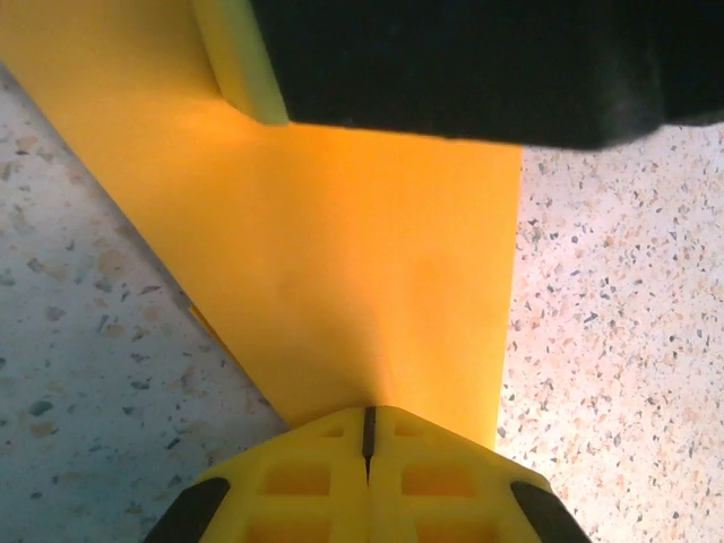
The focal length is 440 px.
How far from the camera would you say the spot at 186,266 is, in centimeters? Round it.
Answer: ~8 cm
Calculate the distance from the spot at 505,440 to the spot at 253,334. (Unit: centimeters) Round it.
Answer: ~7 cm
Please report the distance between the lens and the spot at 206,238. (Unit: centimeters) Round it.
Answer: ~8 cm
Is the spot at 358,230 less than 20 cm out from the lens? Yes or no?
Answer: Yes
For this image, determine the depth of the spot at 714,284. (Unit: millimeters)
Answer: ~148 mm
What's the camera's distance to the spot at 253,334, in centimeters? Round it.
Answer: ~8 cm
